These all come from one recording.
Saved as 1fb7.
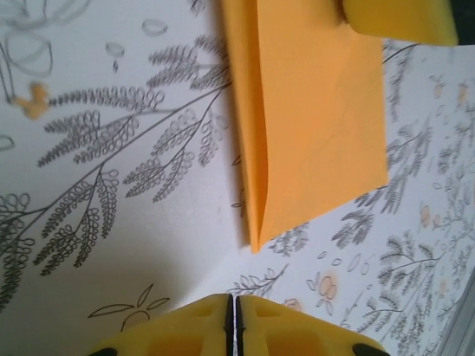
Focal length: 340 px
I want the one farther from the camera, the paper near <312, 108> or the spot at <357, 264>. spot at <357, 264>
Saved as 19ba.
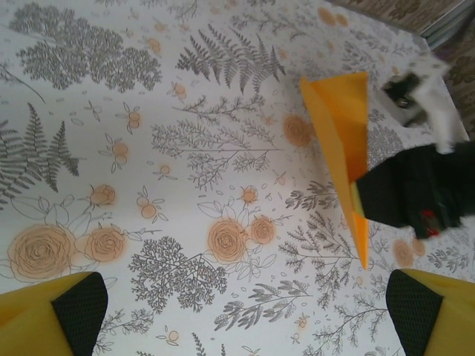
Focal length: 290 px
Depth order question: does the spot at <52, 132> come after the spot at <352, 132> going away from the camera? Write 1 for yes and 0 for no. 0
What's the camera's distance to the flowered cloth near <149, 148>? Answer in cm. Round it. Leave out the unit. 27
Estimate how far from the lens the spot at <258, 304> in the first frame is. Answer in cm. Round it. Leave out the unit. 8
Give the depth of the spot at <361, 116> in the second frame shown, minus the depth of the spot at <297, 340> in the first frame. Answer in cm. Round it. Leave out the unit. 21
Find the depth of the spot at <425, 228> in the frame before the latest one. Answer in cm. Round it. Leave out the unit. 21
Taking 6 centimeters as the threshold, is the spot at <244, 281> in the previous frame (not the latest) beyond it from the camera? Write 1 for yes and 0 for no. 1
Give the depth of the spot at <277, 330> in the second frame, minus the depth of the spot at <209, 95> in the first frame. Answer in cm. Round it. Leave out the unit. 17
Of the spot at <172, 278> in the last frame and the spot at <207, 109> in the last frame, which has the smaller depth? spot at <172, 278> in the last frame
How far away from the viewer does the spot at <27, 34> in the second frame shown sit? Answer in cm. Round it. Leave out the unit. 25
